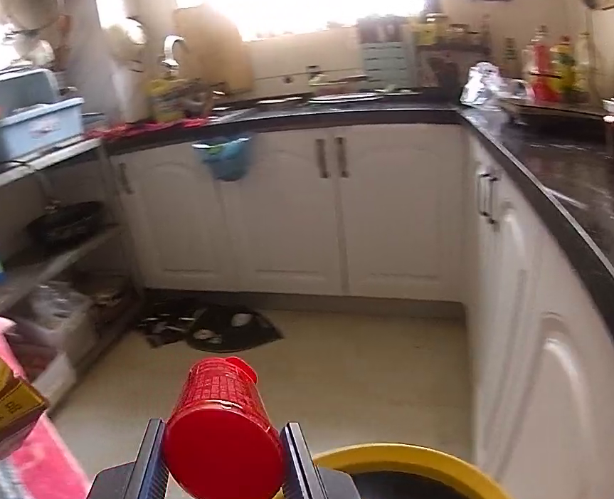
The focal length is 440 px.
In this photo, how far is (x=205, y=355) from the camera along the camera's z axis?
1437mm

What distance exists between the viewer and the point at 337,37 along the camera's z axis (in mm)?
1693

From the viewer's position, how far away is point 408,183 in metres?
1.318

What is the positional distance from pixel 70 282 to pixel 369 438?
1.202 m

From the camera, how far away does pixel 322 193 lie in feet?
4.604

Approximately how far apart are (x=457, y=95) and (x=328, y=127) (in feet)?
1.935

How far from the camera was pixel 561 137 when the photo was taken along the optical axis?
0.672m

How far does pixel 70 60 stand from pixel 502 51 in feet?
5.925

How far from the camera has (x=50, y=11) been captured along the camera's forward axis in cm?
147.3

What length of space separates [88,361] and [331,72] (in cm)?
149.3

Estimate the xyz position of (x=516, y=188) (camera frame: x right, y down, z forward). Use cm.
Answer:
(33.3, -10.6, 63.4)

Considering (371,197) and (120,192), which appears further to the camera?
(120,192)

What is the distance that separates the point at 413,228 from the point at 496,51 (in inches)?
32.67

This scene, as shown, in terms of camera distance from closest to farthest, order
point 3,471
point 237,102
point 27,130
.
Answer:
point 3,471 < point 27,130 < point 237,102

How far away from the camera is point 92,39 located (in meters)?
1.610

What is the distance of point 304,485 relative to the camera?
84 mm

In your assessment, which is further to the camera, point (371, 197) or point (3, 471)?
point (371, 197)

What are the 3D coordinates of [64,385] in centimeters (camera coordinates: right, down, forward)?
(-77.5, 42.3, 119.8)

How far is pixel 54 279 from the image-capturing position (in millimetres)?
1403

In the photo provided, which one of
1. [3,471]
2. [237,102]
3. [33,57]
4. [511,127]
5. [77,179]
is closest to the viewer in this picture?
[3,471]

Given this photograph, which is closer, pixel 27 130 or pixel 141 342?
pixel 27 130

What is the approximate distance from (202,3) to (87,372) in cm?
165.2

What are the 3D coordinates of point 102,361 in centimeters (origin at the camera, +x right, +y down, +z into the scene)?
(-73.8, 39.5, 142.6)
